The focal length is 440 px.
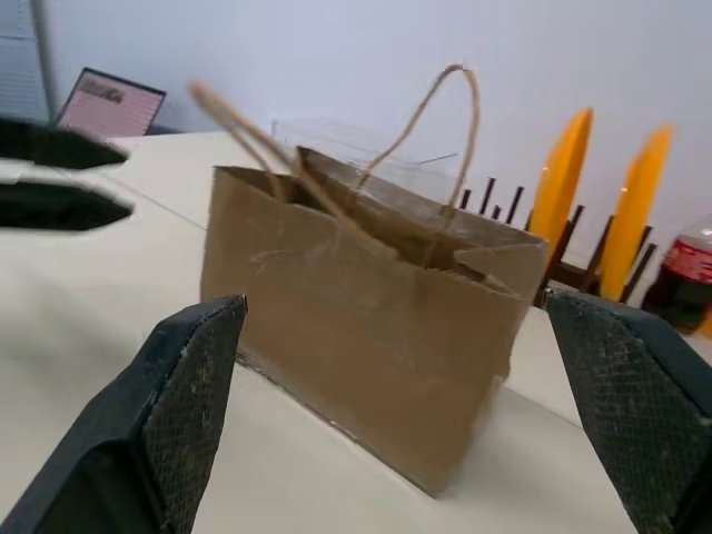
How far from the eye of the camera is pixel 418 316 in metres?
0.210

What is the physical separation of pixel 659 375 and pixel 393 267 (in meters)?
0.149

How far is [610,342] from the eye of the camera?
0.076 meters

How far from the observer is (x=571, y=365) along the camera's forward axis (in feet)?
0.300

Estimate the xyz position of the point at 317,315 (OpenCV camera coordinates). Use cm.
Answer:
(-1.7, 2.8, 24.5)

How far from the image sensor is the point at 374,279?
0.719ft

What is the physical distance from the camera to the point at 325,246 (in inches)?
9.11

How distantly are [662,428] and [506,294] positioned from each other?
0.415 feet

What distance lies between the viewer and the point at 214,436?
80 millimetres

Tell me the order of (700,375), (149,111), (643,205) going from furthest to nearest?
(149,111), (643,205), (700,375)

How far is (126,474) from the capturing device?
0.188 feet

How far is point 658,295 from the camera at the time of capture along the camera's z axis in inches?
18.12

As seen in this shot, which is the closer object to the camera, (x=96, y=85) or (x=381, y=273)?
(x=381, y=273)

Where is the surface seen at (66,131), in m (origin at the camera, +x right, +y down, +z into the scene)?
(-0.163, -0.077, 0.251)

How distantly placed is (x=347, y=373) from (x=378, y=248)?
76mm

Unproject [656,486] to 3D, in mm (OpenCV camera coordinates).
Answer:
(47, 33, 66)

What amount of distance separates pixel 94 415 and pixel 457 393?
0.588 feet

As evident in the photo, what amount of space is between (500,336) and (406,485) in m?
0.110

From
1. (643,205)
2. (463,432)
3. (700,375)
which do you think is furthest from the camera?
(643,205)

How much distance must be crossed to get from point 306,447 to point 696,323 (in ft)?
1.427

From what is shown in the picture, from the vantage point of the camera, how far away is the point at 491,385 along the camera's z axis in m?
0.202

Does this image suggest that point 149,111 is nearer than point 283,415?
No

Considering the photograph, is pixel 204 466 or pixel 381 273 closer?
pixel 204 466
